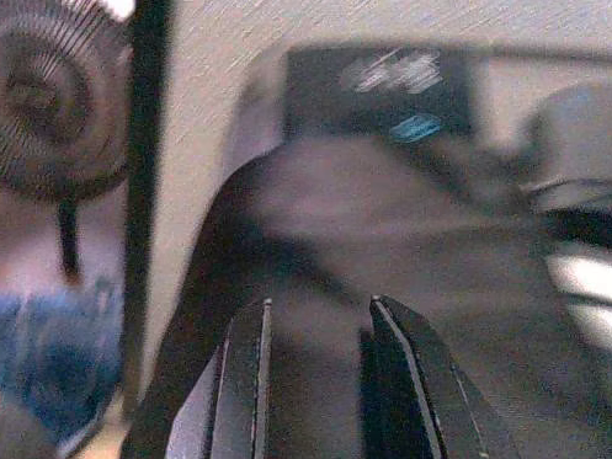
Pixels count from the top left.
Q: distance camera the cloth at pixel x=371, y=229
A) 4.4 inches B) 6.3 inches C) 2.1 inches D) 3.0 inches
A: B)
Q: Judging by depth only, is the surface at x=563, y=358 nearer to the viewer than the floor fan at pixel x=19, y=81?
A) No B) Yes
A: B)
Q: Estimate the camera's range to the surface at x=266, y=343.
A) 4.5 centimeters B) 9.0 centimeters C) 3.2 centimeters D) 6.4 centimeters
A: B)
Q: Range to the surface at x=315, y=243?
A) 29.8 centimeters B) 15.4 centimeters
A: B)
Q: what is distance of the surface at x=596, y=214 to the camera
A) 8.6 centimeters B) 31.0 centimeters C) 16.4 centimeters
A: B)
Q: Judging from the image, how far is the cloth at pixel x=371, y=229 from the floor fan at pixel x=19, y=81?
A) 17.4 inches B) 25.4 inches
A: B)
